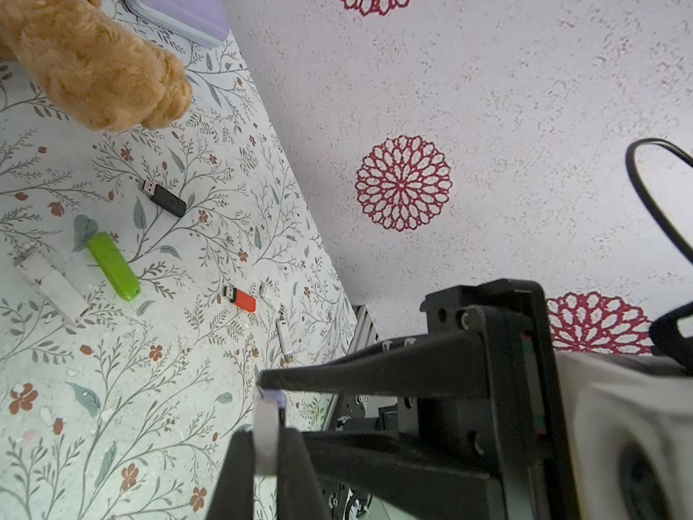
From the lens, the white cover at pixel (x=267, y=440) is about 0.083 m away.
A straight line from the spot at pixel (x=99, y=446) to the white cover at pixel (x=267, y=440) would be 0.230 m long.
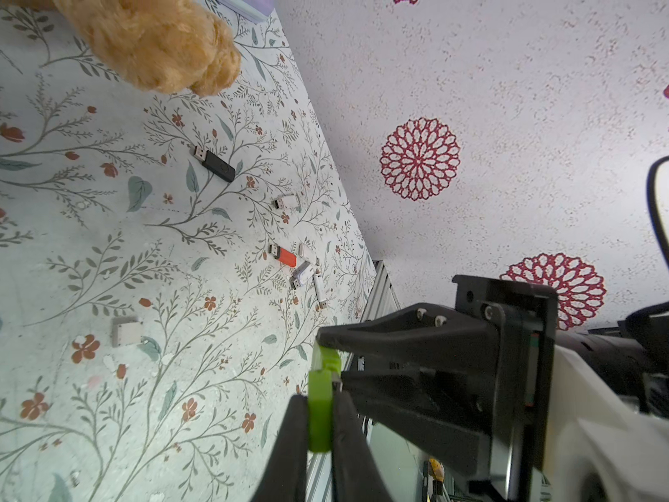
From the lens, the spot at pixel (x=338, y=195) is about 0.626 m away.
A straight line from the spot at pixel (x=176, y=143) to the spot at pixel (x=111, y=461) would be 0.266 m long.
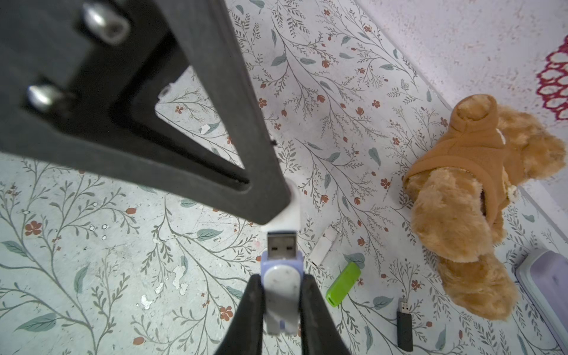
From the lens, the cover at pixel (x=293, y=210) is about 0.081 m away.
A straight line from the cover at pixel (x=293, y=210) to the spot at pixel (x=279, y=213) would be 0.009 m long.
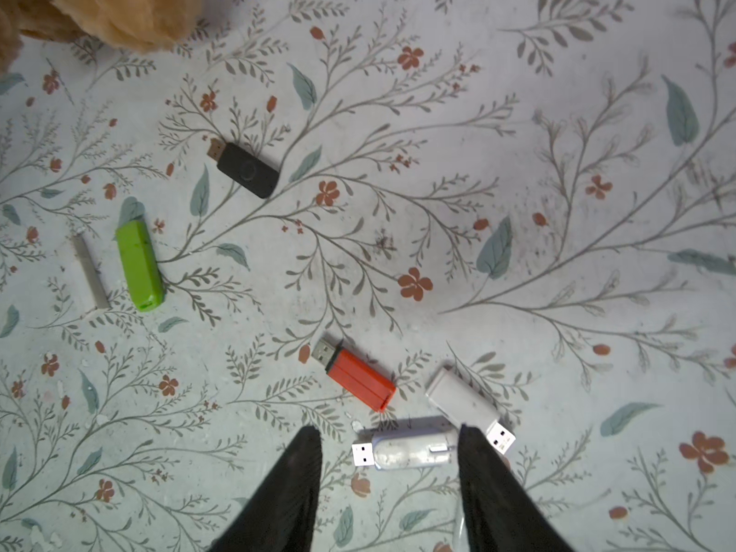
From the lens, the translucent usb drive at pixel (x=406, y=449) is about 0.170 m away.
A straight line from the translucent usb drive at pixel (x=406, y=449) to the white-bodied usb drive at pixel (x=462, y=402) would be 0.040 m long.
